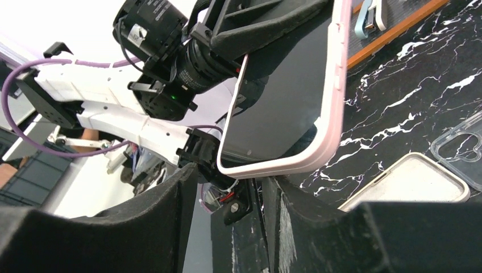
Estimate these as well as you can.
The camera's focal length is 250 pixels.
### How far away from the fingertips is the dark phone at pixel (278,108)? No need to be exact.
5 centimetres

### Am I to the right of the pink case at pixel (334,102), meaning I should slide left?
no

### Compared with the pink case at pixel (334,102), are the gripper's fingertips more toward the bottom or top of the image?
bottom

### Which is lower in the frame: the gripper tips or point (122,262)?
point (122,262)

